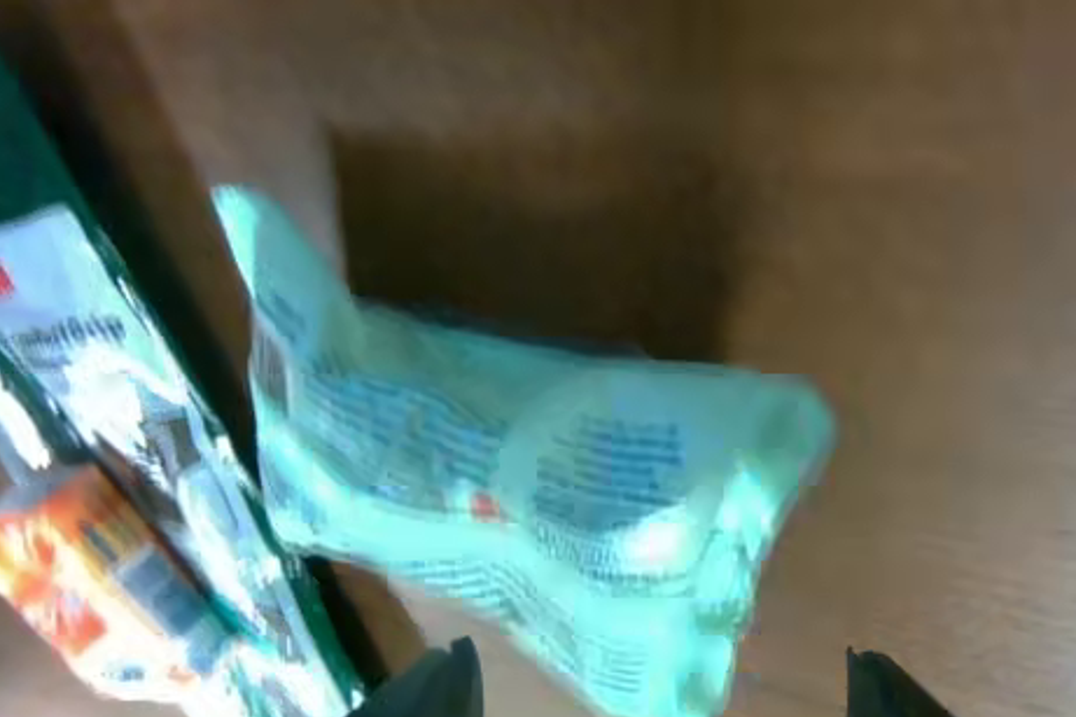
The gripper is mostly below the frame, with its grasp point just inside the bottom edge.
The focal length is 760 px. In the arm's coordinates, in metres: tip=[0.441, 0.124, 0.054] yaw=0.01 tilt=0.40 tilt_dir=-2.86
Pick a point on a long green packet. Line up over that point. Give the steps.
Long green packet: pixel (38, 328)
Spot straight below the gripper: (705, 570)
Offset right in the picture: about -0.188 m
Offset up in the picture: about 0.000 m
Picture right, in the arm's axes = (cos(yaw), sin(yaw)) = (cos(0.01), sin(0.01)) = (1.000, 0.010)
Picture up, in the arm's axes = (-sin(yaw), cos(yaw)) = (-0.010, 1.000)
Move = offset right * picture right + offset up * picture up = -0.188 * (1.000, 0.010) + 0.000 * (-0.010, 1.000) = (-0.188, -0.002) m
New position = tip + move = (0.441, 0.124) + (-0.188, -0.002) = (0.253, 0.122) m
Length of the move = sqrt((-0.188)^2 + (-0.002)^2) = 0.188 m
Lined up to begin with (within 0.02 m)? 0.188 >= 0.02, so no
